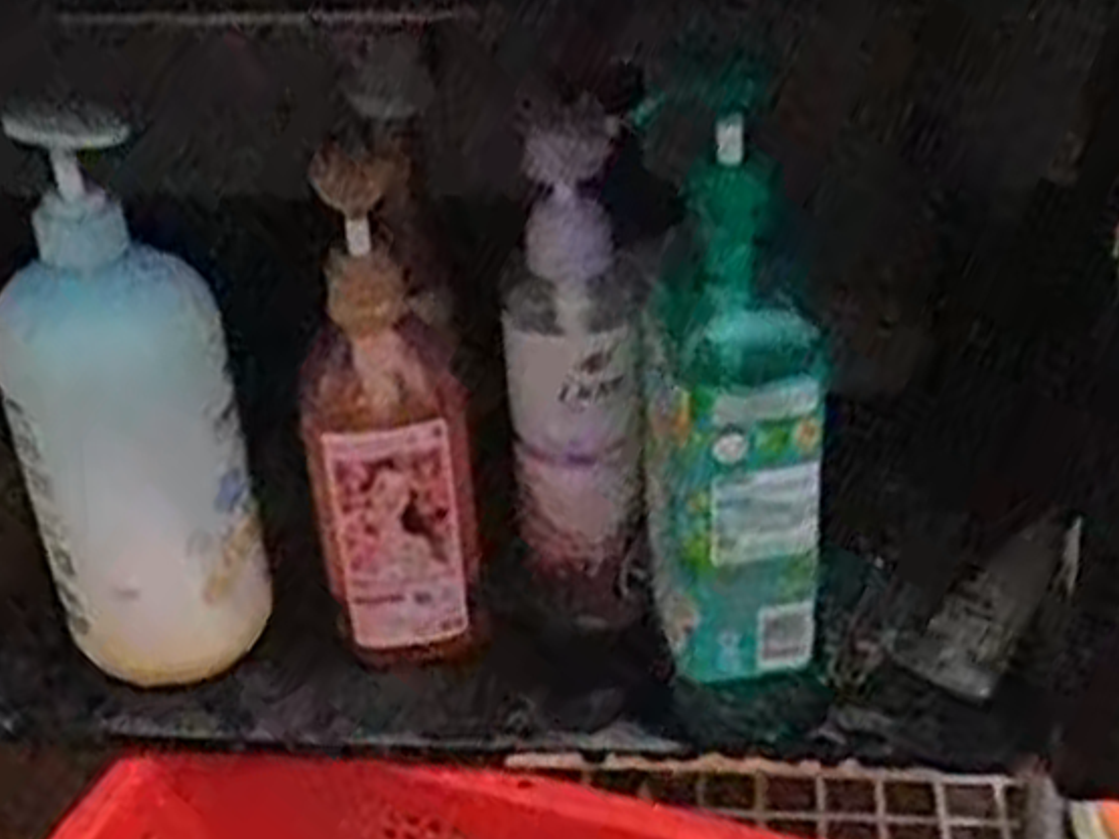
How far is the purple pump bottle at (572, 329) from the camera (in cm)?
66.1
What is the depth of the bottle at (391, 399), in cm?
66.9
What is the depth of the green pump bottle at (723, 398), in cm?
62.3
